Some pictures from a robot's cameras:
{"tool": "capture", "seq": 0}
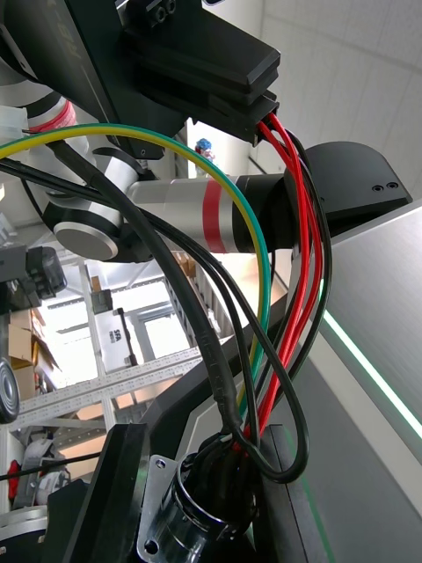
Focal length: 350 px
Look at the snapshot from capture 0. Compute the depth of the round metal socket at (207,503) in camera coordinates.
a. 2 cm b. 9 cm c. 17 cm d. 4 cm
b.
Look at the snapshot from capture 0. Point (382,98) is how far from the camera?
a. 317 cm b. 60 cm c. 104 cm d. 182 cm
d.
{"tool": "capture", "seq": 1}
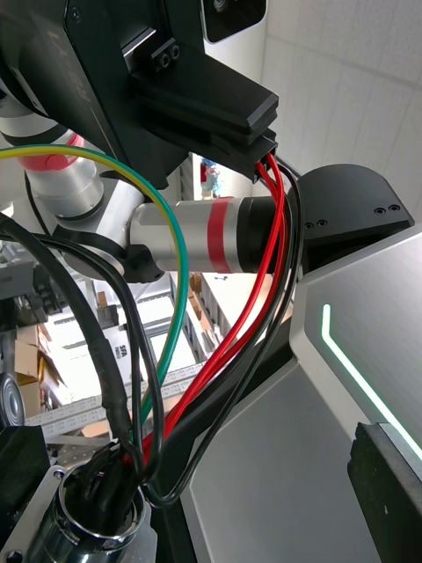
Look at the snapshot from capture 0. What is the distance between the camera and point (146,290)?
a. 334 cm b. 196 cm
a.
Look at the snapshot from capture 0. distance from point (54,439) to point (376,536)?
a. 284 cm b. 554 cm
a.
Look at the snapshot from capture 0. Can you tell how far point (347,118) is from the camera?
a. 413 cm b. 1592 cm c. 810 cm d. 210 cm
d.
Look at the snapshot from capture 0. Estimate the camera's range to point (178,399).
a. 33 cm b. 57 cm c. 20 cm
c.
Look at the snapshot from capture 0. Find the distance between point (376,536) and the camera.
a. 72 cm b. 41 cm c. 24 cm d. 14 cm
d.
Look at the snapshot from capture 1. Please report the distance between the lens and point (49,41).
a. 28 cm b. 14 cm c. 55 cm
b.
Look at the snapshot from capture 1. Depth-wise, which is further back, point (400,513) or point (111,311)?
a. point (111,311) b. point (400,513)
a.
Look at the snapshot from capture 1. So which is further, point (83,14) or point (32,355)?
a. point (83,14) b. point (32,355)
b.
